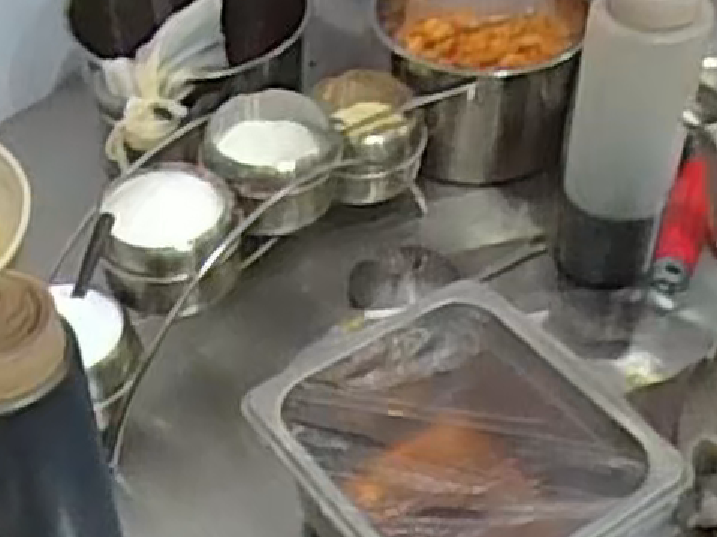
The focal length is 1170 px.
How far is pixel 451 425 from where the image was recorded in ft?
1.964

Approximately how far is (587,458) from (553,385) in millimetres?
49

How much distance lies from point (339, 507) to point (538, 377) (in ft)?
0.436

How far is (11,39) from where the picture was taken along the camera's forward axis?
40.47 inches

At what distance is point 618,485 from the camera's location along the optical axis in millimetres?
573

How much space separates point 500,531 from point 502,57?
438 millimetres

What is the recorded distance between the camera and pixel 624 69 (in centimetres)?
67.8

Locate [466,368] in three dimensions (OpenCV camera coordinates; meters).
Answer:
(0.056, 0.053, 0.621)

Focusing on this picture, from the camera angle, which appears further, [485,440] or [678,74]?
[678,74]

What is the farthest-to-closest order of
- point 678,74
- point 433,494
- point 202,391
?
point 202,391
point 678,74
point 433,494

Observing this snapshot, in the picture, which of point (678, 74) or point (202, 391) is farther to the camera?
point (202, 391)

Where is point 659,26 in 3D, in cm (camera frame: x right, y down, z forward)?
(16.4, -13.3, 66.1)

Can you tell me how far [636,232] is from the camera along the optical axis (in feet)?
2.629

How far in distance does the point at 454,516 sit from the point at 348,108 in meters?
0.359

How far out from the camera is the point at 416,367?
62.1 centimetres

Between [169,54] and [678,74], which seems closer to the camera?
[678,74]

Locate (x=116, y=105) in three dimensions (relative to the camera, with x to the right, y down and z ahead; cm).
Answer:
(-16.1, -10.8, 76.5)

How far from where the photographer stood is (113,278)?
26.40 inches

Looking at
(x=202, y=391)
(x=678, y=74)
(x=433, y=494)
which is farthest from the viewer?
(x=202, y=391)

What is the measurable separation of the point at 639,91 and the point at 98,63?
35.5cm

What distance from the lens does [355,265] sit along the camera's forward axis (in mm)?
818

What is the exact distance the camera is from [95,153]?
1007mm
